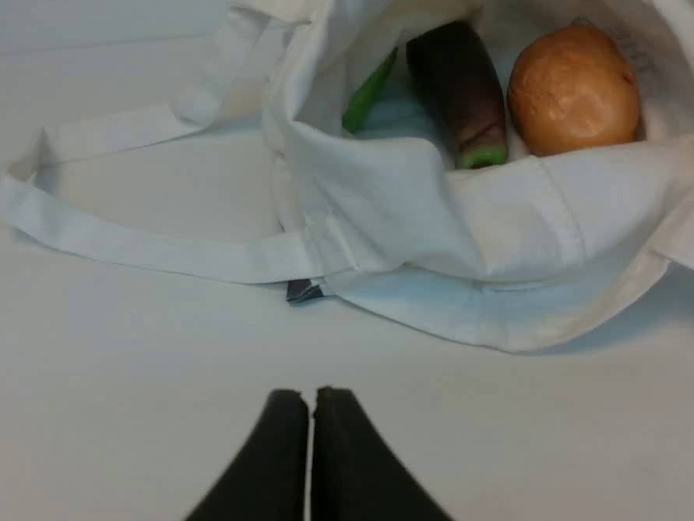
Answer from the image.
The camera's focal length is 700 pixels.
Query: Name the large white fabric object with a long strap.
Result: A cloth bag
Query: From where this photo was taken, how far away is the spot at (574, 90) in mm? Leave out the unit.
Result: 325
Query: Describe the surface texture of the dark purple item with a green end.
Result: Smooth and shiny
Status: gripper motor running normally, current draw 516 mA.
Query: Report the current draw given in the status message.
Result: The current draw is 516 mA.
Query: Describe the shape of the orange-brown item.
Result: It is round, like a slightly uneven ball.
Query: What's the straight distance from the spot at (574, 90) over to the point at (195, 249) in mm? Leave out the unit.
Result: 192
